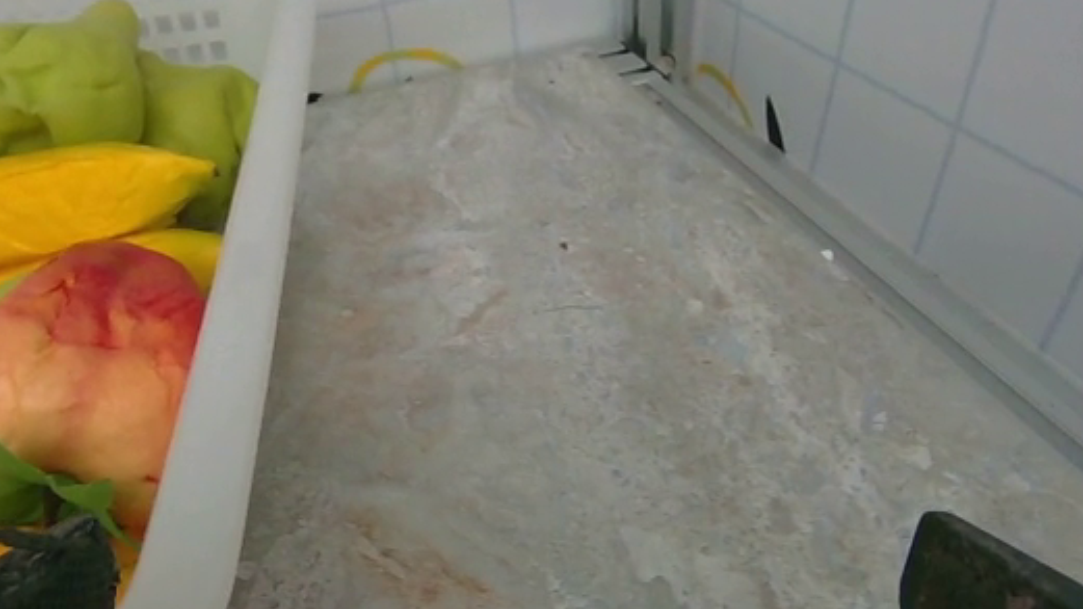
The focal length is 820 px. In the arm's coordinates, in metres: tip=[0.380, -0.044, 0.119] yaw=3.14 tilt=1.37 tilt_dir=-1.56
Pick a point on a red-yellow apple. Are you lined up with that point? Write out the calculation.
Red-yellow apple: pixel (77, 358)
Going straight down, the gripper lands: below the picture
Offset right in the picture ≈ -0.087 m
Offset up in the picture ≈ 0.062 m
Picture right, in the arm's axes = (cos(yaw), sin(yaw)) = (cos(3.14), sin(3.14)) = (-1.000, 0.002)
Picture up, in the arm's axes = (-sin(yaw), cos(yaw)) = (-0.002, -1.000)
Move = offset right * picture right + offset up * picture up = -0.087 * (-1.000, 0.002) + 0.062 * (-0.002, -1.000) = (0.087, -0.062) m
New position = tip + move = (0.380, -0.044) + (0.087, -0.062) = (0.467, -0.106) m
Distance to move = sqrt(0.087^2 + (-0.062)^2) = 0.107 m
Lined up (within 0.02 m)? 0.107 >= 0.02, so no
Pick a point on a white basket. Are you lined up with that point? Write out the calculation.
White basket: pixel (244, 285)
Going straight down, the gripper lands: below the picture
Offset right in the picture ≈ -0.050 m
Offset up in the picture ≈ 0.065 m
Picture right, in the arm's axes = (cos(yaw), sin(yaw)) = (cos(3.14), sin(3.14)) = (-1.000, 0.002)
Picture up, in the arm's axes = (-sin(yaw), cos(yaw)) = (-0.002, -1.000)
Move = offset right * picture right + offset up * picture up = -0.050 * (-1.000, 0.002) + 0.065 * (-0.002, -1.000) = (0.050, -0.065) m
New position = tip + move = (0.380, -0.044) + (0.050, -0.065) = (0.430, -0.109) m
Distance to move = sqrt(0.050^2 + (-0.065)^2) = 0.082 m
Lined up (within 0.02 m)? 0.082 >= 0.02, so no
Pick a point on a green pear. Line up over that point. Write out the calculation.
Green pear: pixel (44, 77)
Going straight down, the gripper lands: below the picture
Offset right in the picture ≈ -0.151 m
Offset up in the picture ≈ 0.190 m
Picture right, in the arm's axes = (cos(yaw), sin(yaw)) = (cos(3.14), sin(3.14)) = (-1.000, 0.002)
Picture up, in the arm's axes = (-sin(yaw), cos(yaw)) = (-0.002, -1.000)
Move = offset right * picture right + offset up * picture up = -0.151 * (-1.000, 0.002) + 0.190 * (-0.002, -1.000) = (0.151, -0.190) m
New position = tip + move = (0.380, -0.044) + (0.151, -0.190) = (0.531, -0.234) m
Distance to move = sqrt(0.151^2 + (-0.190)^2) = 0.243 m
Lined up before the move (within 0.02 m)? 0.243 >= 0.02, so no
